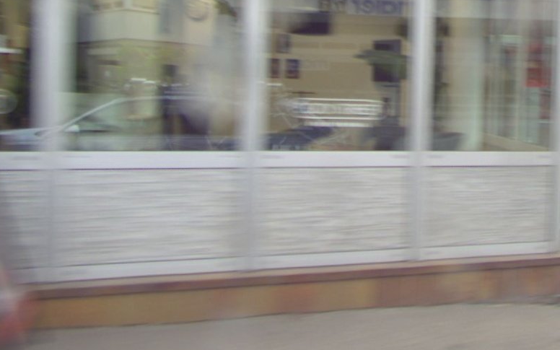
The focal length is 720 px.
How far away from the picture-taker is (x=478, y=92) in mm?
6551

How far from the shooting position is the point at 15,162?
4.17m

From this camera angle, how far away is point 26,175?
420 centimetres

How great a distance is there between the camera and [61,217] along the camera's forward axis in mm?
4235

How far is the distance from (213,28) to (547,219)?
535 cm

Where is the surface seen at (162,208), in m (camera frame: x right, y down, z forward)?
(-0.65, 0.18, 4.33)

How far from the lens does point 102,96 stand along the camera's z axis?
20.7ft

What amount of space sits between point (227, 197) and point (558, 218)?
5.23 meters

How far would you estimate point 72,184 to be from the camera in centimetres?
423

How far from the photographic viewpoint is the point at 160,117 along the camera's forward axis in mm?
6875

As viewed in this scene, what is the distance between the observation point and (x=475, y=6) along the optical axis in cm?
644

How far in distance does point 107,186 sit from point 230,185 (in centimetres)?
69

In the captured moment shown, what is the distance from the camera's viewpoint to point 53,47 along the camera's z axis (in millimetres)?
4103

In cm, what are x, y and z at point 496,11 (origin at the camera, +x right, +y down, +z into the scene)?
(208, -151, 659)

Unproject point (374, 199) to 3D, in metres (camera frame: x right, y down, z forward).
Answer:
(0.62, 0.15, 4.62)
